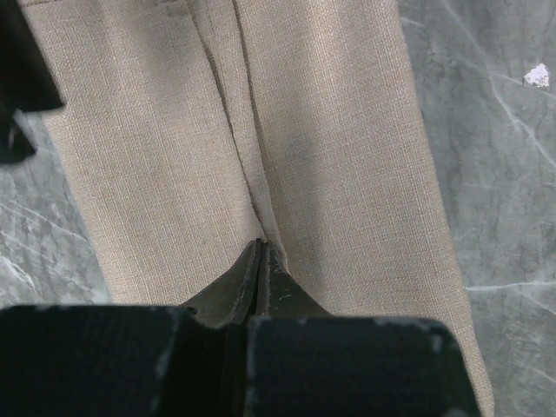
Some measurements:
Find the depth of the spot at [283, 17]. Report lengths in inches.
The range from the camera to the spot at [283, 17] is 5.4in.
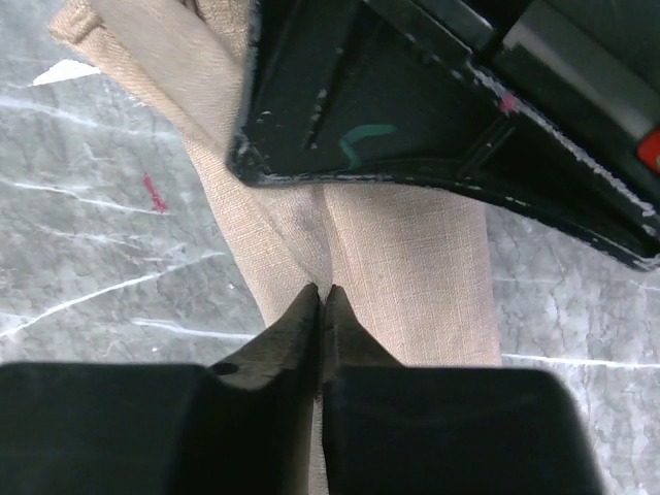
Find the depth of the spot at [237, 133]. Report lengths in inches.
The range from the camera to the spot at [237, 133] is 5.0in.
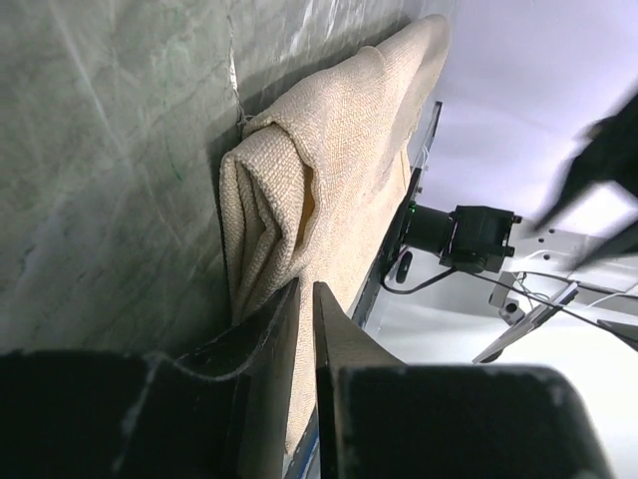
Find the depth of the spot at [232, 59]. Report lengths in inches.
The range from the camera to the spot at [232, 59] is 3.4in.
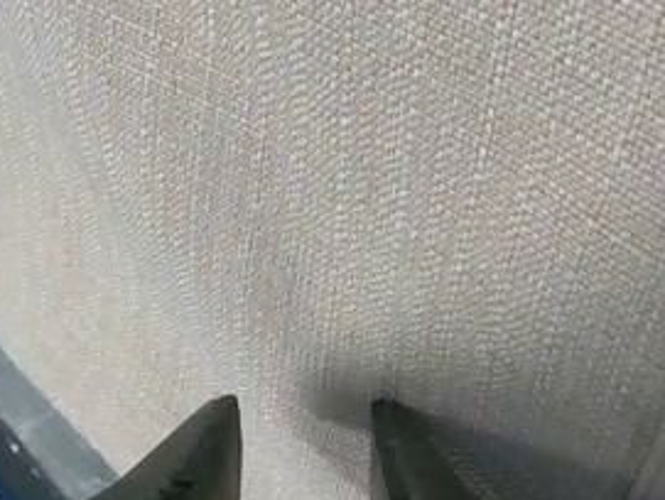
Find the depth of the spot at [190, 265]. Report lengths in inches.
The range from the camera to the spot at [190, 265] is 6.5in.
